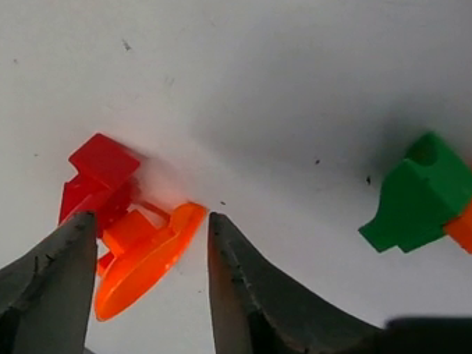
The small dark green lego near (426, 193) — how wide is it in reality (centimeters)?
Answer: I'd estimate 2 cm.
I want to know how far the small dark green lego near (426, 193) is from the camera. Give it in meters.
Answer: Around 0.14 m.
